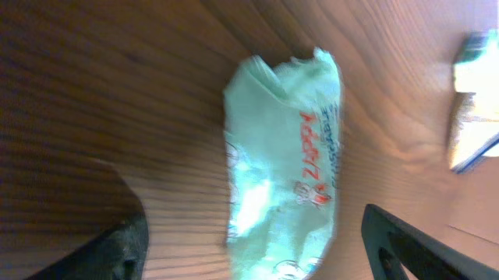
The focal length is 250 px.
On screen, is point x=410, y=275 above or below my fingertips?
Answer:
In the image, point x=410, y=275 is below the fingertips.
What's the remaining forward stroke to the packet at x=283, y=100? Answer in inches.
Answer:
It's 1 in.
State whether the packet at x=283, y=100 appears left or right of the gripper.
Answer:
That's right.
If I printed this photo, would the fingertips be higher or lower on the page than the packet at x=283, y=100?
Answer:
The fingertips are lower in the photo.
